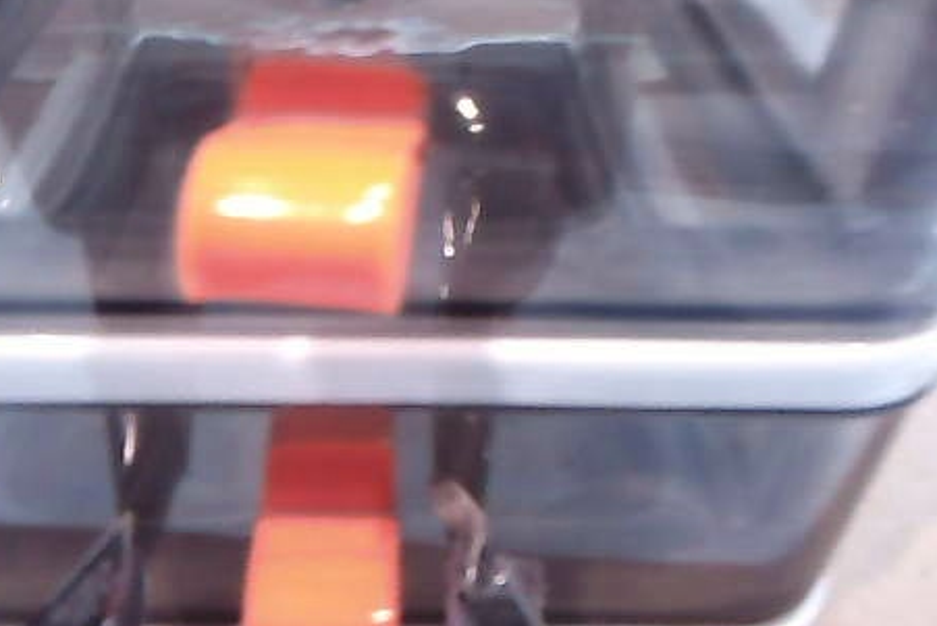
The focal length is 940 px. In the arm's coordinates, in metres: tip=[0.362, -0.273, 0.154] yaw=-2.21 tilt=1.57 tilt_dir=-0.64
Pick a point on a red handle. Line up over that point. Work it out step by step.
Red handle: pixel (323, 602)
Spot straight below the gripper: (297, 563)
Gap right in the picture ≈ 0.003 m
Gap up in the picture ≈ -0.003 m
Picture right, in the arm's axes = (cos(yaw), sin(yaw)) = (cos(-2.21), sin(-2.21)) = (-0.597, -0.803)
Picture up, in the arm's axes = (-sin(yaw), cos(yaw)) = (0.803, -0.597)
Move = gap right * picture right + gap up * picture up = 0.003 * (-0.597, -0.803) + (-0.003) * (0.803, -0.597) = (-0.004, -0.001) m
New position = tip + move = (0.362, -0.273) + (-0.004, -0.001) = (0.358, -0.274) m
Length of the move = sqrt((-0.004)^2 + (-0.001)^2) = 0.004 m
Lined up to begin with (within 0.02 m)? 0.004 < 0.02, so yes
